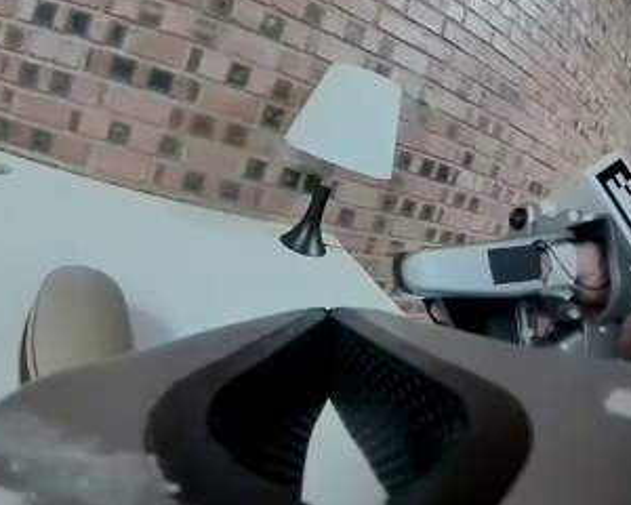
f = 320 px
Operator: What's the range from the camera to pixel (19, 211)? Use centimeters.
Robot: 36.6
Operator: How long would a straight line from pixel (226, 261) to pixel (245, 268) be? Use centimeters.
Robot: 3.2
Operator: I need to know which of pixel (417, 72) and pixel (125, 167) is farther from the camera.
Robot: pixel (417, 72)
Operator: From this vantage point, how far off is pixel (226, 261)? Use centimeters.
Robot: 51.2
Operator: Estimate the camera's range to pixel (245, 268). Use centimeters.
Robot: 52.0
